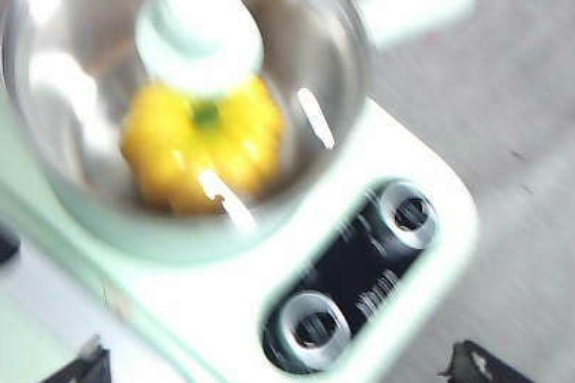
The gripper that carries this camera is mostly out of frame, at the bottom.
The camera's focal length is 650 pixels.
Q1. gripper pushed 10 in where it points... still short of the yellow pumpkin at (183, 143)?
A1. no

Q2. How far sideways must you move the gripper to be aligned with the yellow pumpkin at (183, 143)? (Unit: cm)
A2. 4.7 cm to the left

